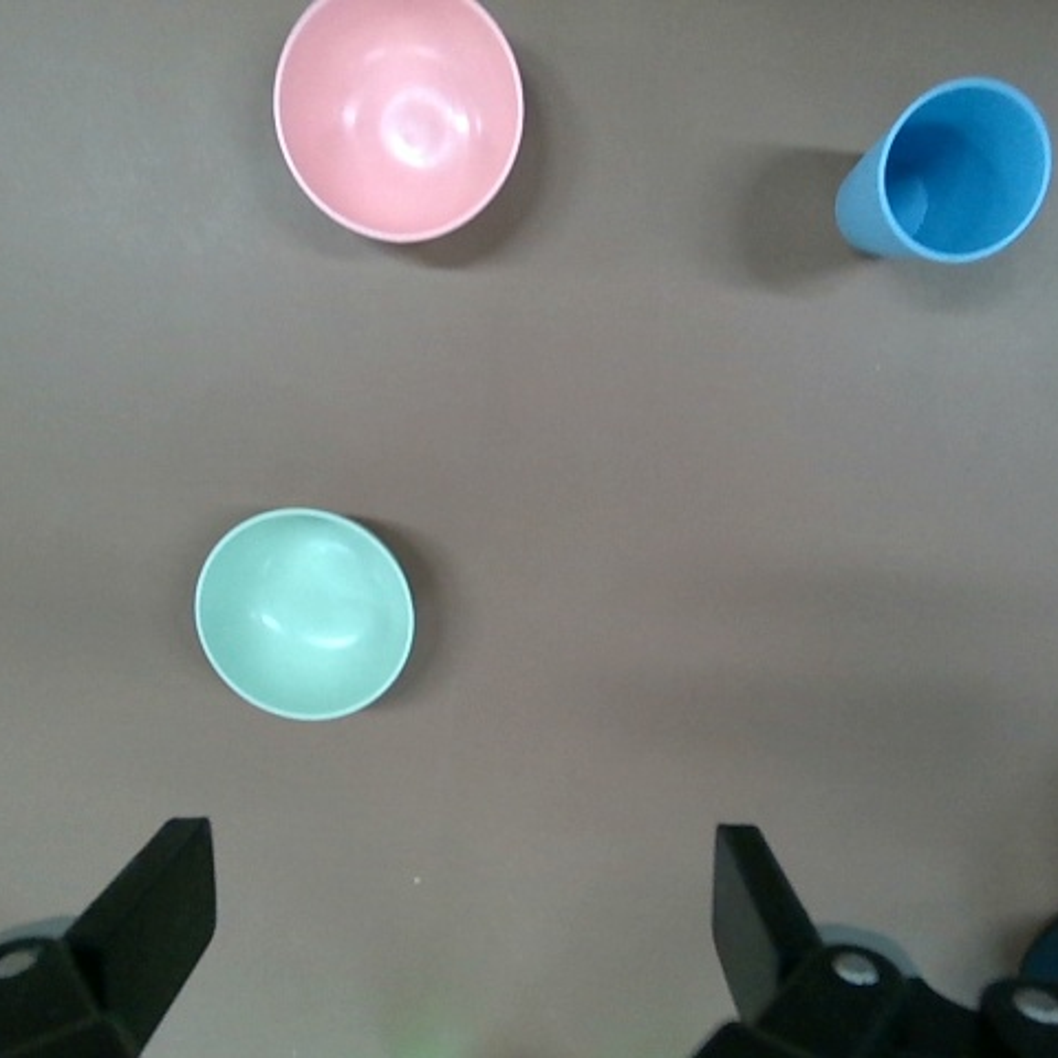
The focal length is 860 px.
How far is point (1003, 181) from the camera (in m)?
0.439
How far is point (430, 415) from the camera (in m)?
0.548
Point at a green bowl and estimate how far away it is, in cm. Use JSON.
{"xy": [305, 611], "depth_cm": 57.2}
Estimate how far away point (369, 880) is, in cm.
61.9
